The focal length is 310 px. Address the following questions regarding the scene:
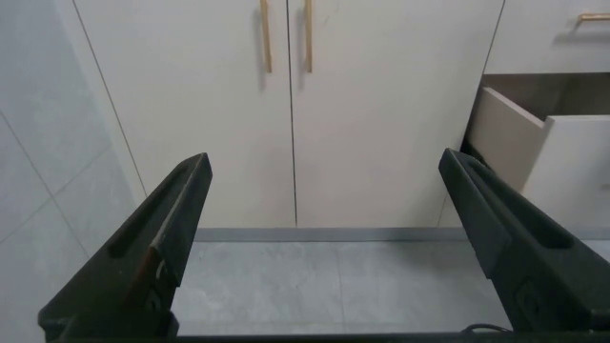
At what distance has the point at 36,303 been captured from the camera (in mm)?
523

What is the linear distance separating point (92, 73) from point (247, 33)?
33.5cm

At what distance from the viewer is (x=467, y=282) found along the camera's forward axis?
2.816 ft

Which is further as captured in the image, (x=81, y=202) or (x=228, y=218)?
(x=228, y=218)

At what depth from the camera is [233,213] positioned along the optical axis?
857mm

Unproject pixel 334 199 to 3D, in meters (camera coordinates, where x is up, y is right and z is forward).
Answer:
(-0.066, 0.081, 0.834)

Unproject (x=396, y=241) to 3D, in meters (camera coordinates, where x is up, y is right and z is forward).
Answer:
(-0.212, 0.296, 0.982)

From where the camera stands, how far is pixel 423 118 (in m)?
0.700

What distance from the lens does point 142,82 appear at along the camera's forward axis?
642mm

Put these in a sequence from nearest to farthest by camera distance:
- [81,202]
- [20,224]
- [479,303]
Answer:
[20,224] → [81,202] → [479,303]

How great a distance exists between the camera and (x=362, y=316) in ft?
2.544

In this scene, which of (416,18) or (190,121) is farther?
(190,121)

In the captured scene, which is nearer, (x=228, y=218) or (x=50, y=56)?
(x=50, y=56)

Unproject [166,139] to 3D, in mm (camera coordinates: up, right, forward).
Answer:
(83, -322, 720)

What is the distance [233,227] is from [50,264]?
423mm

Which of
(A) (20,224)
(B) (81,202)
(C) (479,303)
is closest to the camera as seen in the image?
(A) (20,224)

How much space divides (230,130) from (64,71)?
12.92 inches

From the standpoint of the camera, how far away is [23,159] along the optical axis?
1.651ft

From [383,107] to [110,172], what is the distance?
646mm

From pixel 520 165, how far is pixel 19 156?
34.25 inches

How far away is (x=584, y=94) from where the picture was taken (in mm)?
684

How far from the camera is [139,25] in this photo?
58.1 centimetres

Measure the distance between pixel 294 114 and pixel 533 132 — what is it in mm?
452
